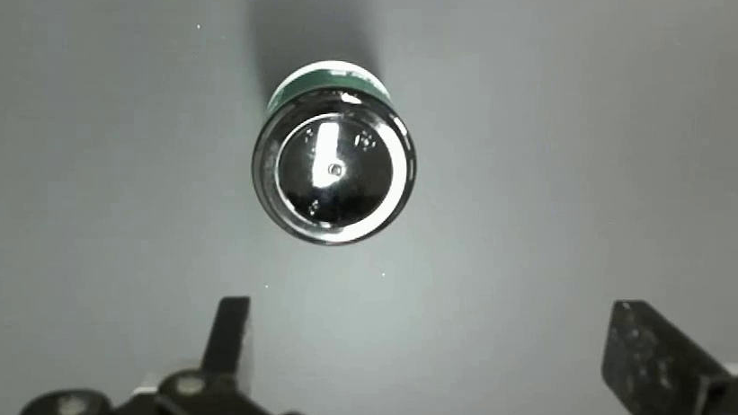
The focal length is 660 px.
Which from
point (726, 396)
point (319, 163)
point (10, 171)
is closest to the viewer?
point (726, 396)

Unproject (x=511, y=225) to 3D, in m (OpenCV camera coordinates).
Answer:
(0.082, 0.011, 0.394)

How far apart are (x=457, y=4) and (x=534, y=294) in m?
0.177

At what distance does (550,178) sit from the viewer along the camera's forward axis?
1.267ft

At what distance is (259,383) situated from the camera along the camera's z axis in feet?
1.364

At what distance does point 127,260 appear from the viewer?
0.381 meters

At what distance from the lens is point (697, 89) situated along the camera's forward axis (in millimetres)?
376

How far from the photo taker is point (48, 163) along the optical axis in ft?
1.174

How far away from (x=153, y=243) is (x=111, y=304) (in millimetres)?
49

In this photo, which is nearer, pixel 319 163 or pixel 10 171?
pixel 319 163

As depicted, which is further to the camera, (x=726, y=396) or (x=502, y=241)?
(x=502, y=241)

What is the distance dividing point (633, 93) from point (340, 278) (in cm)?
19.1

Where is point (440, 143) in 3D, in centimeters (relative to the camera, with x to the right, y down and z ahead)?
(3.9, -3.5, 37.4)

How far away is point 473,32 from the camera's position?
1.167 feet

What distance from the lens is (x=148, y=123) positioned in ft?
1.167

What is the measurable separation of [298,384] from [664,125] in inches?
10.35

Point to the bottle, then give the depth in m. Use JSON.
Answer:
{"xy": [335, 165], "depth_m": 0.254}

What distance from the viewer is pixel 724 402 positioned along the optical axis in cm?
11.3
